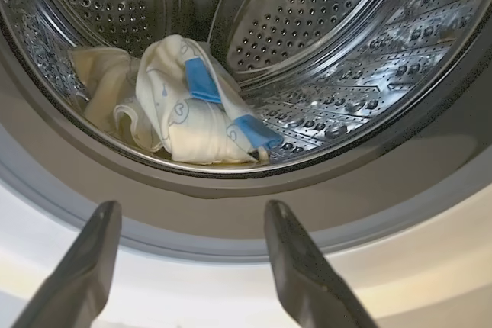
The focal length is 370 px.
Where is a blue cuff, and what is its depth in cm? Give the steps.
Position in the image: (204, 89)
Opposite edges: (189, 59), (210, 102)
Span in pixels = √((210 − 189)² + (102 − 59)²) = 48 px
True span ≈ 3.9 cm
Distance from the camera = focal length × true span / span in pixels = 370 × 3.9 / 48 = 30.1 cm
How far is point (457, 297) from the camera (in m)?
0.276
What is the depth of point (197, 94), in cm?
30.6
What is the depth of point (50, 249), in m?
0.260
